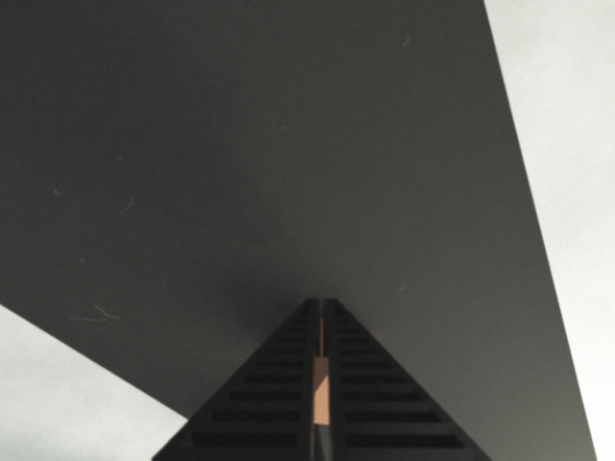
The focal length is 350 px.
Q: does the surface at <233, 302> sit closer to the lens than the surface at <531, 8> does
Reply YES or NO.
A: NO
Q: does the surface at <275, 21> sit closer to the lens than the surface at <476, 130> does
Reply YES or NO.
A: YES
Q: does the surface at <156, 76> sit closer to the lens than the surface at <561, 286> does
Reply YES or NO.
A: YES
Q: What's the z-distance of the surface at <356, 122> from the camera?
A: Around 12.7 centimeters
